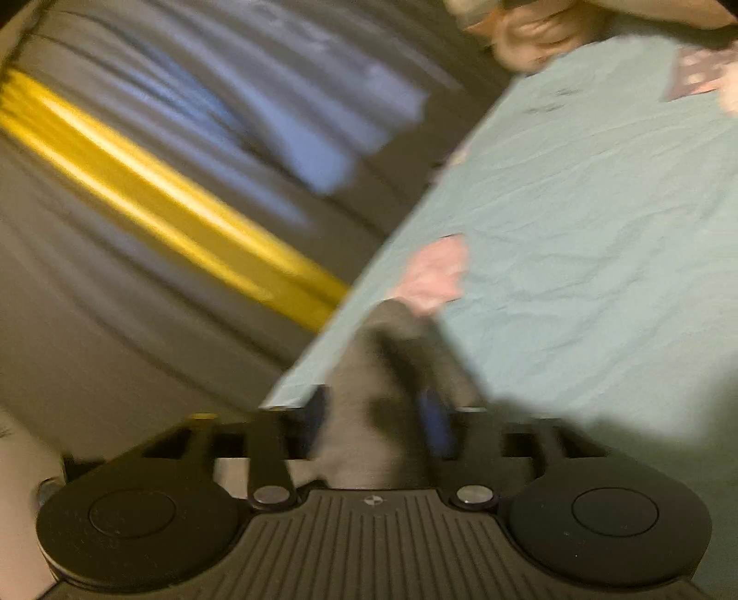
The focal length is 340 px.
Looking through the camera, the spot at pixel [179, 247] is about 48.8in away.
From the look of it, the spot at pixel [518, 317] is 9.8in from the camera.
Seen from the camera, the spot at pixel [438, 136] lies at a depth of 50.3in.
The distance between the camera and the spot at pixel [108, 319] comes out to 48.0in.
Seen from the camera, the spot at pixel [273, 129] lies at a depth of 45.4in.
